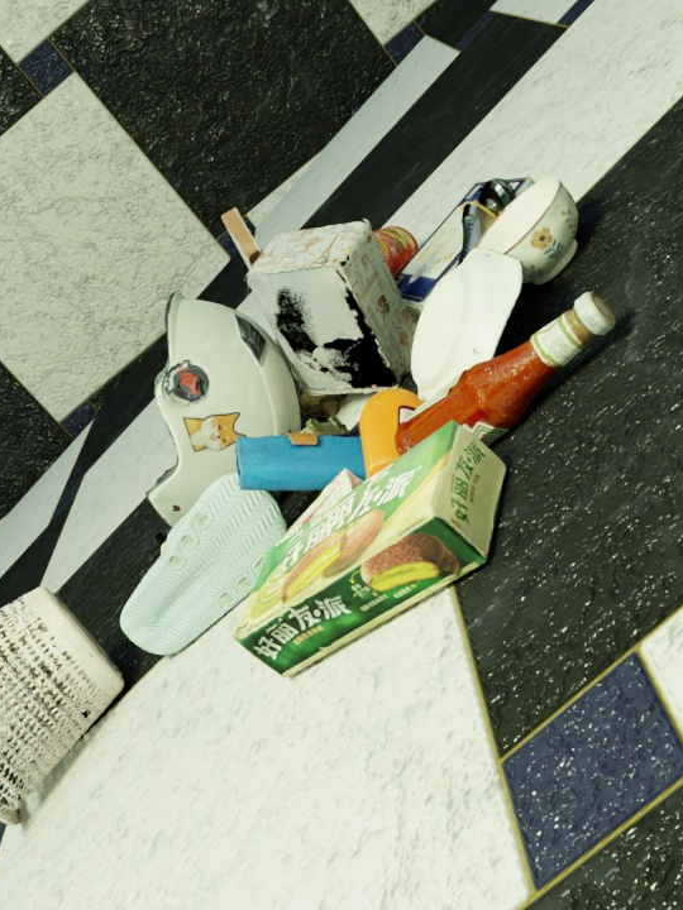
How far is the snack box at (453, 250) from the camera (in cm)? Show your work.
Edges: (522, 178), (408, 307)
Real span ≈ 19.6 cm
Apparent span = sqrt((522 - 408)^2 + (307 - 178)^2) = 172 px
Focal length ≈ 1160 px
Depth = focal length * real span / apparent span = 1160 * 19.6 / 172 = 132.2 cm
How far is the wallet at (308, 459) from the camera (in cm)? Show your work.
Edges: (236, 463), (364, 463)
Real span ≈ 12.4 cm
Apparent span = 364 - 236 = 128 px
Depth = focal length * real span / apparent span = 1160 * 12.4 / 128 = 112.4 cm
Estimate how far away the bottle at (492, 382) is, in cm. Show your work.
Edges: (400, 453), (604, 300)
Real span ≈ 20.6 cm
Apparent span = sqrt((604 - 400)^2 + (453 - 300)^2) = 255 px
Depth = focal length * real span / apparent span = 1160 * 20.6 / 255 = 93.7 cm
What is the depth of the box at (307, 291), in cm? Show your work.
Edges: (233, 209), (312, 394)
Real span ≈ 22.6 cm
Apparent span = sqrt((312 - 233)^2 + (394 - 209)^2) = 201 px
Depth = focal length * real span / apparent span = 1160 * 22.6 / 201 = 130.4 cm
